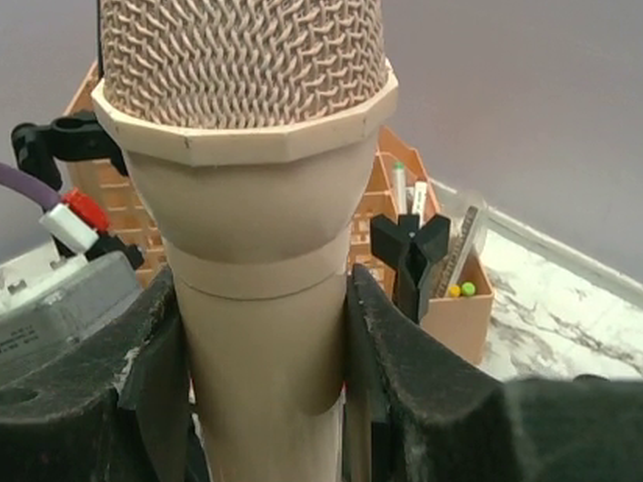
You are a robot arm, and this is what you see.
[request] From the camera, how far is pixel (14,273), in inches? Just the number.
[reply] 27.7
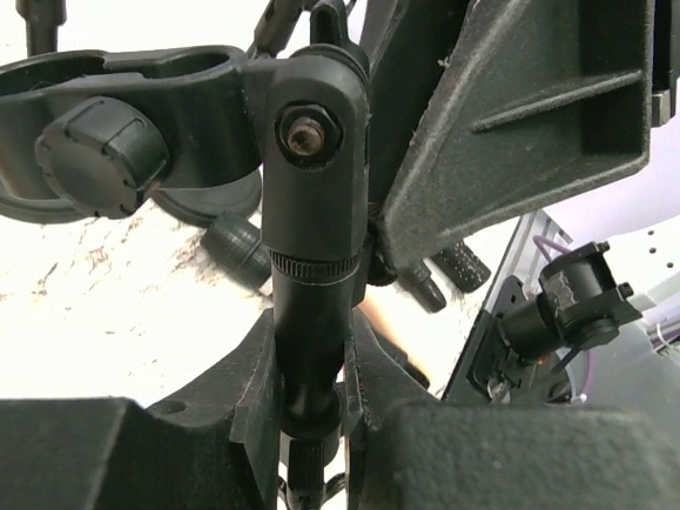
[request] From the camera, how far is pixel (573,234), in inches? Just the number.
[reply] 29.6
